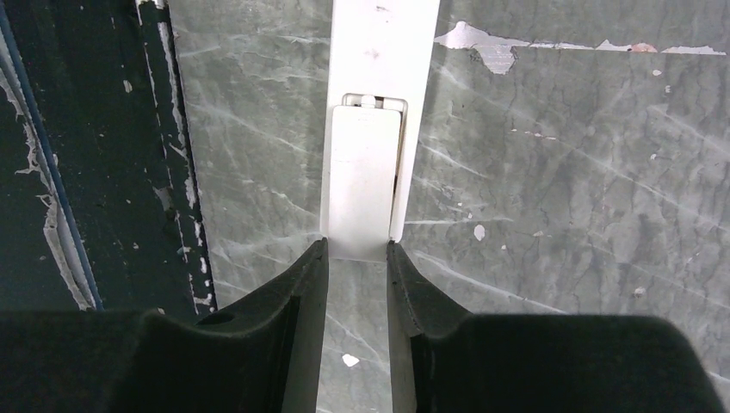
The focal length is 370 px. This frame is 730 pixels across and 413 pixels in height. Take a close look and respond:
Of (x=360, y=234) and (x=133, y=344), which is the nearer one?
(x=133, y=344)

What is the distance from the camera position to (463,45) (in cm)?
14.6

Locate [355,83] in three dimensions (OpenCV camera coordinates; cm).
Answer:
(-0.6, -4.2, 13.1)

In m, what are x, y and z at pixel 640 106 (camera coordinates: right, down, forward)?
(0.112, -0.041, 0.155)

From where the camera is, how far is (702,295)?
0.20 metres

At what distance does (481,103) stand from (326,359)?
6.38 inches

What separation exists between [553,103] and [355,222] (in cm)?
9.6

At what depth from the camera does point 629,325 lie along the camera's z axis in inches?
1.30

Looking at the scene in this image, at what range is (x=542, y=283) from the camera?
0.633ft

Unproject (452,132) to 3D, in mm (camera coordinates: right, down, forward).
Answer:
(35, -31, 160)

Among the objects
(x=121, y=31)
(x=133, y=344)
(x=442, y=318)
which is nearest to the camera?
(x=133, y=344)

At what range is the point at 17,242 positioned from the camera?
179 millimetres

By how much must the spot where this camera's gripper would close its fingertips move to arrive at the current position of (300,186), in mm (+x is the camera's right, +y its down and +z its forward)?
(-27, -27, 22)

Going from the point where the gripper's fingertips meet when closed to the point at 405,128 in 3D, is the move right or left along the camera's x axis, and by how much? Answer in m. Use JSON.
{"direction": "right", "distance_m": 0.018}

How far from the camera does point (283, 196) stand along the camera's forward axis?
6.83 inches

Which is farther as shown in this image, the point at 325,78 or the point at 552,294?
the point at 552,294

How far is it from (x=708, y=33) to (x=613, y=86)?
37mm

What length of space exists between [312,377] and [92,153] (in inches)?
5.61

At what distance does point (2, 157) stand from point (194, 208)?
0.08m

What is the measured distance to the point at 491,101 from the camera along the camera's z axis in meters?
0.15

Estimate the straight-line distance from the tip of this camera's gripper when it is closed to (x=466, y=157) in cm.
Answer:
6.4

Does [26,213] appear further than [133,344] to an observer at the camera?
Yes

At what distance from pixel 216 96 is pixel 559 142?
0.484 ft

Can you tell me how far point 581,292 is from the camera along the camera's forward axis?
0.20 meters

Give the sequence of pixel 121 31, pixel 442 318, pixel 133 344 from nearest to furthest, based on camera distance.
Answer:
pixel 133 344 → pixel 442 318 → pixel 121 31

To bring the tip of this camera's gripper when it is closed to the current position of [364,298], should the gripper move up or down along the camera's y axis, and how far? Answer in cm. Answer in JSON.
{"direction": "down", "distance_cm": 3.1}

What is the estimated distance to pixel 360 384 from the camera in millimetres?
225
